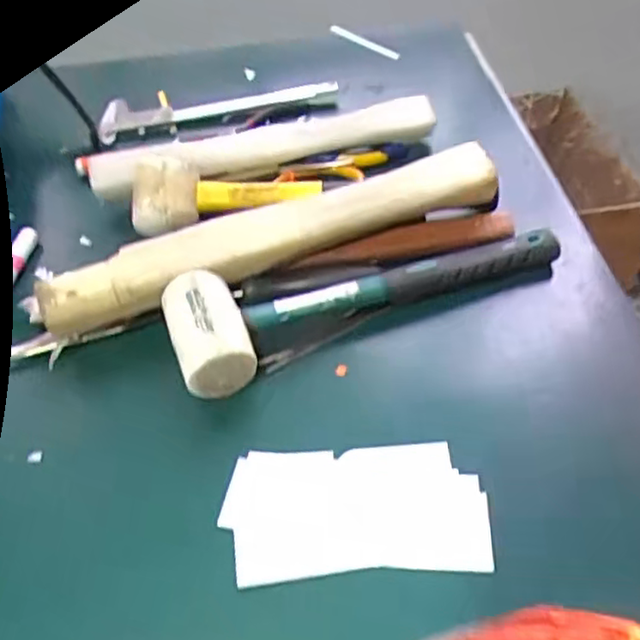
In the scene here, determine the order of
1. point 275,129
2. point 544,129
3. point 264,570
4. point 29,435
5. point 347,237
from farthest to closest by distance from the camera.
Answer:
1. point 544,129
2. point 264,570
3. point 275,129
4. point 347,237
5. point 29,435

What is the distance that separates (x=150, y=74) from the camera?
0.76m

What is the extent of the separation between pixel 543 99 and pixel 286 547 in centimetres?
94.8

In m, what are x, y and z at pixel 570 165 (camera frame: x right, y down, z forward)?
(0.465, -0.287, 1.228)

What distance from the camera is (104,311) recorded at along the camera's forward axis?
1.470ft

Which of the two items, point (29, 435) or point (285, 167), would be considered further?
point (285, 167)

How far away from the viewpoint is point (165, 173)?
49.7 cm

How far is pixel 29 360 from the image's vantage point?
18.07 inches

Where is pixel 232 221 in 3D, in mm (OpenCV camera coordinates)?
(-60, -68, 459)

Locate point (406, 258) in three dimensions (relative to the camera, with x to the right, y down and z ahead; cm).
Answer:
(6.4, -4.6, 49.3)

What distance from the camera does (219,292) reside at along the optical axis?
0.44 m

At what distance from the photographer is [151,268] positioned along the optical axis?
0.45 m

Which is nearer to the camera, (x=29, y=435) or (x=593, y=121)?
(x=29, y=435)

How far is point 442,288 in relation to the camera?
18.69 inches

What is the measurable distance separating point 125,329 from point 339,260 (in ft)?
0.52

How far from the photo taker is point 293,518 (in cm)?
65.0

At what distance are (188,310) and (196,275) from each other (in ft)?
0.10

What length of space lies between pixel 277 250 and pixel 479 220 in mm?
159

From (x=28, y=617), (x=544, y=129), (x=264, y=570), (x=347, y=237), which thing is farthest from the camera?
(x=544, y=129)

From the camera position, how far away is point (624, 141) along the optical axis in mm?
1376

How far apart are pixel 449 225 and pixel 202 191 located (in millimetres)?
193

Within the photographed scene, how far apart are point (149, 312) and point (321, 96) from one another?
30.0cm

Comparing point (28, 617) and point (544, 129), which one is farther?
point (544, 129)
